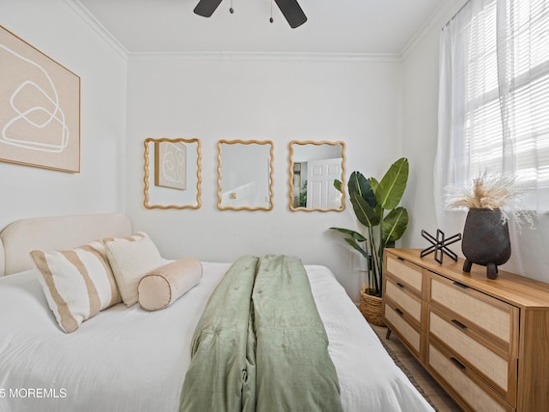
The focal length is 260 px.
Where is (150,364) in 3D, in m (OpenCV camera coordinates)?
(-0.46, 0.59, 0.98)

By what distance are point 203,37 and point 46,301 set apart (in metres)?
2.39

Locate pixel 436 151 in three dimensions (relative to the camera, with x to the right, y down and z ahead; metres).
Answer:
(1.32, -0.44, 2.09)

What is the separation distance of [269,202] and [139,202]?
1.37 meters

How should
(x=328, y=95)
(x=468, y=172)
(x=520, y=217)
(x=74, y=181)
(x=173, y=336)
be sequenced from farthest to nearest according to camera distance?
(x=328, y=95), (x=74, y=181), (x=468, y=172), (x=520, y=217), (x=173, y=336)

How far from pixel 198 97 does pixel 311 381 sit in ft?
8.83

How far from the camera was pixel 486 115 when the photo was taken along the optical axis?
1.58 meters

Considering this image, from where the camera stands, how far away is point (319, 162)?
272 cm

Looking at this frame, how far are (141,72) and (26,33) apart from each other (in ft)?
3.76

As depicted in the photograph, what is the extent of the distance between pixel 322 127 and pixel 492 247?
1858 mm

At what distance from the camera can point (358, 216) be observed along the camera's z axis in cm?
247

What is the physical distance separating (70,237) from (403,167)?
2643mm

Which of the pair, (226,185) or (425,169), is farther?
(226,185)

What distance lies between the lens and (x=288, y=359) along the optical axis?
93 centimetres

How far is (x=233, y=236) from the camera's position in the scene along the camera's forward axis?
2.75m

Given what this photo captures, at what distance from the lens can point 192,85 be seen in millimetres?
2725

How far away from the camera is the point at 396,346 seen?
2031 mm

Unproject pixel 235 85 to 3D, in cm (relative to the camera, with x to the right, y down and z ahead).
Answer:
(-40, -126, 271)

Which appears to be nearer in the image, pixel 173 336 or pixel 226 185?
pixel 173 336

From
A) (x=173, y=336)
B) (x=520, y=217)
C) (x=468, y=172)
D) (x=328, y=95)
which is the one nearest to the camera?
(x=173, y=336)

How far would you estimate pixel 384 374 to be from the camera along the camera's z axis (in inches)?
36.8

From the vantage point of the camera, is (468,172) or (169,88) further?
(169,88)

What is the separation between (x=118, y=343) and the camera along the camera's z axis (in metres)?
1.07
